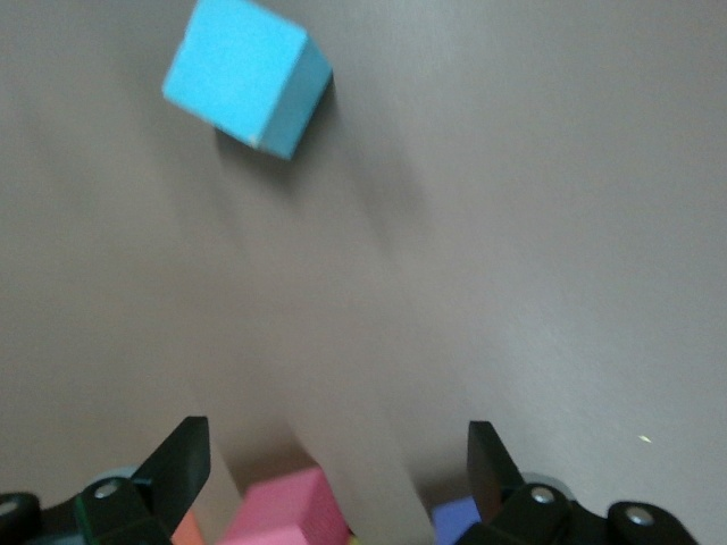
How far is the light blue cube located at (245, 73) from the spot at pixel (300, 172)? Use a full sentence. The distance separating the light blue cube located at (245, 73) and the spot at pixel (300, 172) is roughly 7.5 centimeters.
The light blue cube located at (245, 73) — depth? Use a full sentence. The light blue cube located at (245, 73) has a depth from the camera of 22.2 centimeters.
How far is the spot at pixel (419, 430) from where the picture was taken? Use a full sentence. The spot at pixel (419, 430) lies at roughly 30.4 centimeters from the camera.
